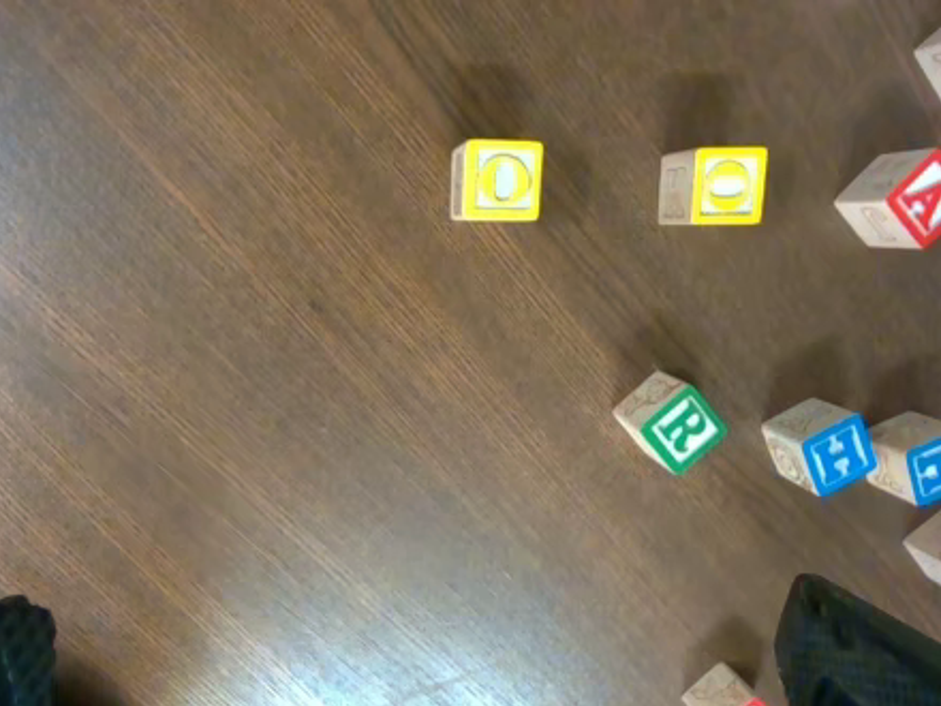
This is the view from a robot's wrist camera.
How should I move, left or right, to get my gripper in line with the block at (495, 163)? Answer in a sentence.
=> It's right for the block at (495, 163).
find the forward offset of the block at (495, 163) from the fingertips along the gripper's pointing direction
(in millimeters) Tell me briefly.
=> Looks like 209 millimetres.
Distance, please: fingertips to the cube at (715, 178). (in millimeters) Tell me briefly.
=> Approximately 253 millimetres.
